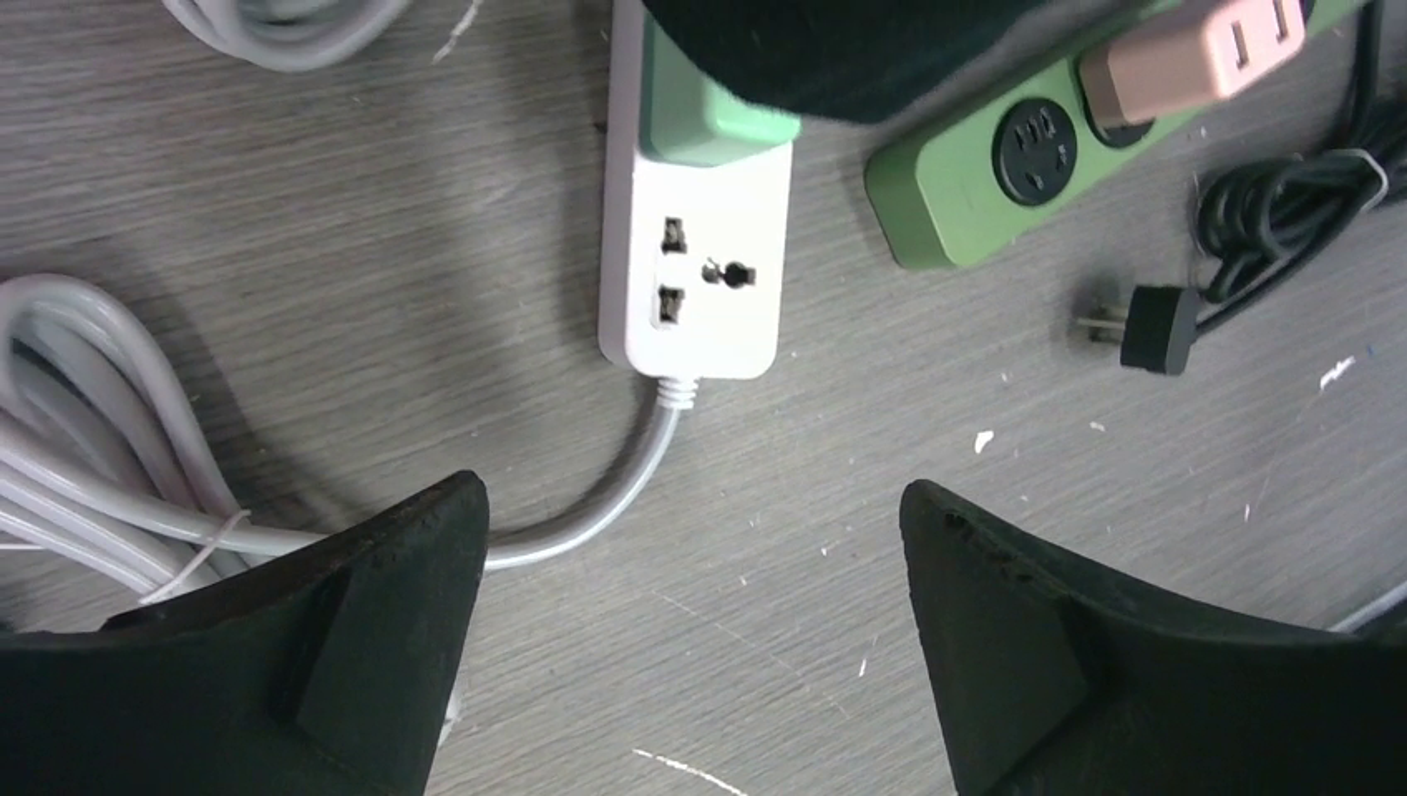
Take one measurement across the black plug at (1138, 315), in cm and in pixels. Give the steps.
Actual size ≈ 3.2 cm
Opposite edges: (1132, 367), (1142, 285)
Apparent size = √((1142 - 1132)² + (367 - 285)²) = 83 px
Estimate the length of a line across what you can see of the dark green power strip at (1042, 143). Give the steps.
Actual size ≈ 4.8 cm
Opposite edges: (1007, 82), (1073, 197)
Apparent size = √((1073 - 1007)² + (197 - 82)²) = 133 px
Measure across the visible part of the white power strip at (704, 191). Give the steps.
Actual size ≈ 5.4 cm
Opposite edges: (606, 186), (788, 196)
Apparent size = √((788 - 606)² + (196 - 186)²) = 182 px
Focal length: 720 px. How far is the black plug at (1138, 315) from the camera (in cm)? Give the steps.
Depth = focal length · actual size / apparent size = 720 · 3.2 / 83 = 27.8 cm
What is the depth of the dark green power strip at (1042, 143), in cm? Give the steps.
Depth = focal length · actual size / apparent size = 720 · 4.8 / 133 = 26.0 cm
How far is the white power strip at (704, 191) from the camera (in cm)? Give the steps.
Depth = focal length · actual size / apparent size = 720 · 5.4 / 182 = 21.4 cm
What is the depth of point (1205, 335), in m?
0.333
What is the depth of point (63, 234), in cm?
17.8
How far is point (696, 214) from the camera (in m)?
0.204
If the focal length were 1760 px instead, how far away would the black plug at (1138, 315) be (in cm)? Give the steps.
Depth = focal length · actual size / apparent size = 1760 · 3.2 / 83 = 67.9 cm
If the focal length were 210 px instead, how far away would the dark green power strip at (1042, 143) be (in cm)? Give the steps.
Depth = focal length · actual size / apparent size = 210 · 4.8 / 133 = 7.6 cm
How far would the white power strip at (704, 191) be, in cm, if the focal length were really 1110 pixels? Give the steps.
Depth = focal length · actual size / apparent size = 1110 · 5.4 / 182 = 32.9 cm
